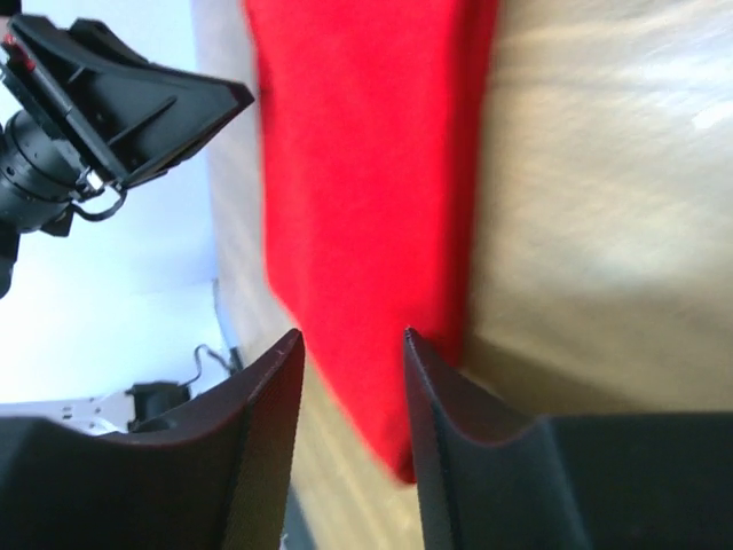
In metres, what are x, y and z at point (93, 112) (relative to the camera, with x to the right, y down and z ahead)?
(-0.162, -0.096, 0.260)

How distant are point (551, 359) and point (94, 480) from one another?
10.0 cm

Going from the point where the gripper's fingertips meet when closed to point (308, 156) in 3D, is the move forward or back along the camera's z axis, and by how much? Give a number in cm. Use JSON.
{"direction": "forward", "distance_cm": 6.6}

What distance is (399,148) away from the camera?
0.149 meters

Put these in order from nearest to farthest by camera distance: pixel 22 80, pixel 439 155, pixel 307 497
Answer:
pixel 439 155 → pixel 22 80 → pixel 307 497

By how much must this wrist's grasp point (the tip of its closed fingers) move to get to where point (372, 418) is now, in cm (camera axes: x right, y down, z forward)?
(0.7, 4.1, 4.4)

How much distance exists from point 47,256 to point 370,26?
72.9 cm

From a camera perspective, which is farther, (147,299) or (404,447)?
(147,299)

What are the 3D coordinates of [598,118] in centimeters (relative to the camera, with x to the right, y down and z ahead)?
(4.7, -3.3, 9.2)

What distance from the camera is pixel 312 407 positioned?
328 mm

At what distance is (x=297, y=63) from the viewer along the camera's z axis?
0.690 ft

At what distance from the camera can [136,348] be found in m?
0.811

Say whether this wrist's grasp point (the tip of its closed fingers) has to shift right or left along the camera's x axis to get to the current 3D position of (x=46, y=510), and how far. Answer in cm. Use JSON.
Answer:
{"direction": "left", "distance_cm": 2.2}

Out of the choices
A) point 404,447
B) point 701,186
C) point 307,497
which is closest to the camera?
point 701,186

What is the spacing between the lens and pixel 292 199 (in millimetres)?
248

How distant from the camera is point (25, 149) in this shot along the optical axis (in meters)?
0.274

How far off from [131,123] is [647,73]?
27.0 centimetres

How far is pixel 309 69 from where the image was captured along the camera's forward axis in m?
0.201

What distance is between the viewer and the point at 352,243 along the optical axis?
0.637ft

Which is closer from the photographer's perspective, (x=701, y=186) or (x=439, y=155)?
(x=701, y=186)

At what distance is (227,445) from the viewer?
0.242 ft

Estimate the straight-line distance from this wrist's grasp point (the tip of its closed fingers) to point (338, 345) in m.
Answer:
0.073

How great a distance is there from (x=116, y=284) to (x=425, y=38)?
766 mm

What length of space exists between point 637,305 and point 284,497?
3.80 inches

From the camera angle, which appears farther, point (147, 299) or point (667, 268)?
point (147, 299)

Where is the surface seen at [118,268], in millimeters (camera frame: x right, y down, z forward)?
(-415, -14, 738)

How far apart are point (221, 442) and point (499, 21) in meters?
0.115
